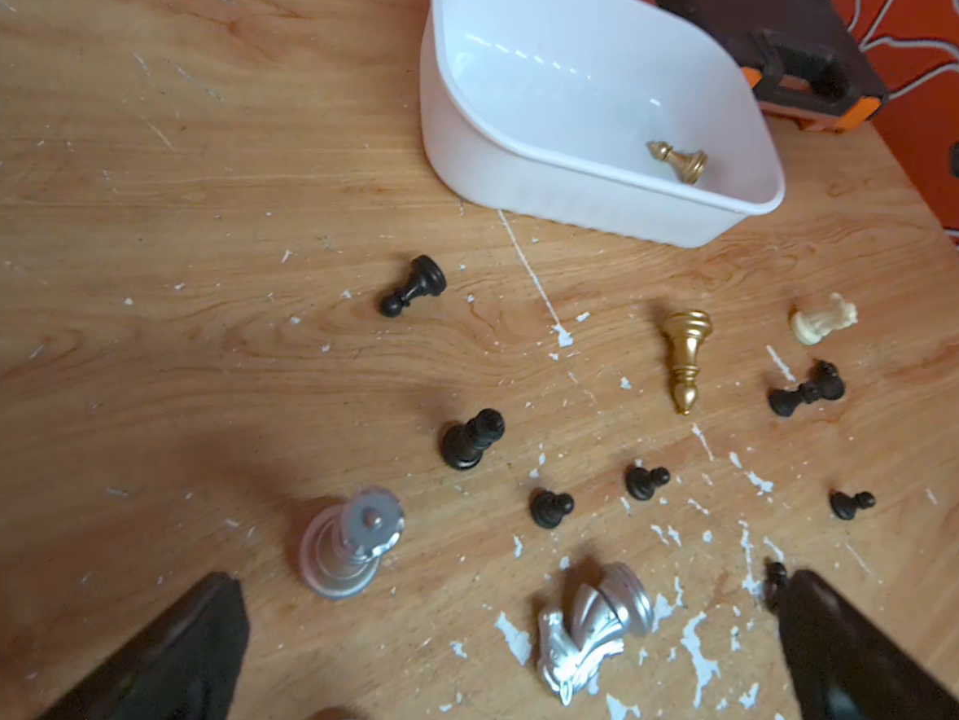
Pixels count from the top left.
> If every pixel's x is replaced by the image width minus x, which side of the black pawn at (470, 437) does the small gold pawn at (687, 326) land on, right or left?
Left.
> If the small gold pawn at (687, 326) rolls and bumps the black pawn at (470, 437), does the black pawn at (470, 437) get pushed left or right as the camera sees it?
Left.
